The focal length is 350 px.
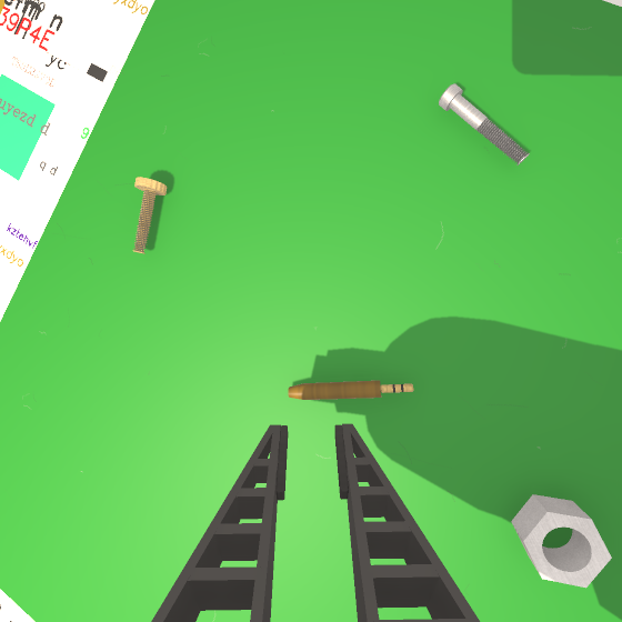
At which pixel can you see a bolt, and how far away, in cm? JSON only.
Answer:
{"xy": [147, 209], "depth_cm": 17.5}

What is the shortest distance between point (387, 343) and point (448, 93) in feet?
0.357

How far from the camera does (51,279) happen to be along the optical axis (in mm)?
197

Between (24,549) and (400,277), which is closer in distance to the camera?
(400,277)

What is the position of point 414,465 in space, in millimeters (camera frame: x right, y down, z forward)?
(46, 69, 157)

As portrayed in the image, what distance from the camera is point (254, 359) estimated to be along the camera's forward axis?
17.2cm

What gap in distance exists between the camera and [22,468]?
20.0cm

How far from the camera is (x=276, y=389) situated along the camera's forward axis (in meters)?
0.170

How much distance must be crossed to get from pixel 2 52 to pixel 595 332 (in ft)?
1.125

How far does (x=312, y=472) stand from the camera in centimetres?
16.6

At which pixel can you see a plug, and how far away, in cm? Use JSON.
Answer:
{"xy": [344, 390], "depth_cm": 15.6}

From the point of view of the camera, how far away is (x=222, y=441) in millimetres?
175

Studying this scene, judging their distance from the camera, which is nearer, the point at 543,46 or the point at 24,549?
the point at 543,46

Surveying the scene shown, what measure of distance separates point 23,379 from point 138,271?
94mm

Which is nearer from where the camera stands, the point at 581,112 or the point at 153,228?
the point at 581,112

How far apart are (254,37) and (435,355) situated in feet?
0.581

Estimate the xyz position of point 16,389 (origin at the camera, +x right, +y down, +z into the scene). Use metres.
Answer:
(-0.168, 0.045, 0.201)

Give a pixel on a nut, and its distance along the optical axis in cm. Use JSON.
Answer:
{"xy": [565, 558], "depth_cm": 13.9}

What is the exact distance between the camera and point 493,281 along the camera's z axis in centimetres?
15.1

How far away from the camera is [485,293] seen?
0.498ft
